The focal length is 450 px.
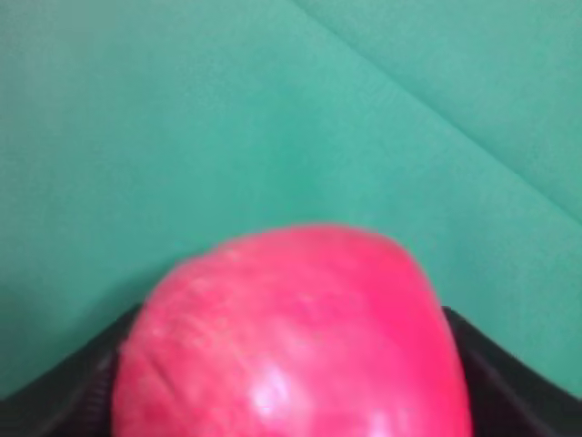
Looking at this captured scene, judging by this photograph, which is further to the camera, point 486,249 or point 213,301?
point 486,249

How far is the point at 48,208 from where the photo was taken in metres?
0.13

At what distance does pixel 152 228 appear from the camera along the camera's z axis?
13.1 centimetres

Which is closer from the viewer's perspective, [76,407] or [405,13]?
[76,407]

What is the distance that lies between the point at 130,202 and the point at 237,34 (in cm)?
5.7

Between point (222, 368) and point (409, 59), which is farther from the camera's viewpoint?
point (409, 59)

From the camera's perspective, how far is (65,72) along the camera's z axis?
0.13 m

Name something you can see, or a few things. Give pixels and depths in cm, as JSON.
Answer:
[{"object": "apple", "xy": [291, 345], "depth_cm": 8.2}]

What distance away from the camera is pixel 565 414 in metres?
0.08

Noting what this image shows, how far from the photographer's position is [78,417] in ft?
0.32

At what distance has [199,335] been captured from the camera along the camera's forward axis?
0.277 feet

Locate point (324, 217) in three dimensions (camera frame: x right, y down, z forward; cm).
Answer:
(1.0, 0.2, 13.4)

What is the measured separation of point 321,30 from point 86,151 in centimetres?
7.6

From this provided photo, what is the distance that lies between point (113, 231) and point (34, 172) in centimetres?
2.7

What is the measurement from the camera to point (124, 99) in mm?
128

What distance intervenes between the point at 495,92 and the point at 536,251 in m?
0.05

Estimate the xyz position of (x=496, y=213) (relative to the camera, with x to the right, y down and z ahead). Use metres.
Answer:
(0.063, 0.001, 0.138)

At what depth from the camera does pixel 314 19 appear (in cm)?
13.0
